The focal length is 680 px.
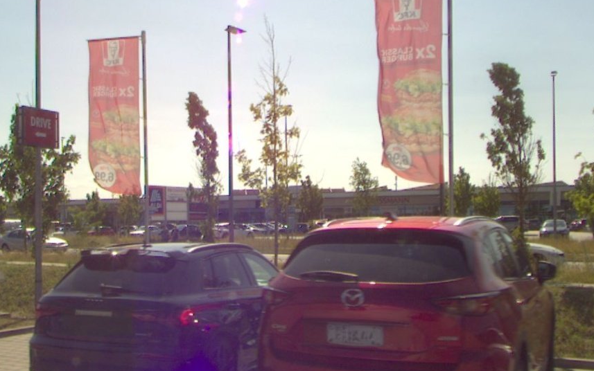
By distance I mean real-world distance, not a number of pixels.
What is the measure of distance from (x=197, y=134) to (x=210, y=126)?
2.06 ft

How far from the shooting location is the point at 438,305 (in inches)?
169

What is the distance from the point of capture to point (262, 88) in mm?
15181

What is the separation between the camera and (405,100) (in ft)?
48.0

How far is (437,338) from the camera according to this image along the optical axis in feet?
14.0

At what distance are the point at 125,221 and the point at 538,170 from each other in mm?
42833

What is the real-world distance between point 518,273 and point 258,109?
908cm

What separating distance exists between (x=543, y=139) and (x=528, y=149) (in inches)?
19.3

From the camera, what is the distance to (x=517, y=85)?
843 inches

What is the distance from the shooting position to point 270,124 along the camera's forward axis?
14877 mm

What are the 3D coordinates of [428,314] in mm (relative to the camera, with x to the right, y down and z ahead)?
(801, 771, 4294)

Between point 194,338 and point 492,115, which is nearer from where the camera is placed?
point 194,338

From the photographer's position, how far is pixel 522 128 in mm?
21513

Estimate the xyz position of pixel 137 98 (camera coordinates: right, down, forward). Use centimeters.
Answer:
(-414, -217, 1741)

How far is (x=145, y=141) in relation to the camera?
17.2 metres

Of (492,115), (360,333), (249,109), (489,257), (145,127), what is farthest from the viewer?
(492,115)

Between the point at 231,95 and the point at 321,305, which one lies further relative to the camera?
the point at 231,95

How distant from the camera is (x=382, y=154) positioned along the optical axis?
1430 centimetres

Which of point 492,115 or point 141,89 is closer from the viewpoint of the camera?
point 141,89

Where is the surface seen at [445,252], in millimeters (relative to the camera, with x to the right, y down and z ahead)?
(970, 436, 4677)

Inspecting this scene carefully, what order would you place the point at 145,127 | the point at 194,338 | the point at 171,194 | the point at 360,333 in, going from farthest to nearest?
the point at 171,194 > the point at 145,127 > the point at 194,338 > the point at 360,333

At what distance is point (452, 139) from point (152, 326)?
33.2ft

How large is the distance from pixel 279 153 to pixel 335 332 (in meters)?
10.6
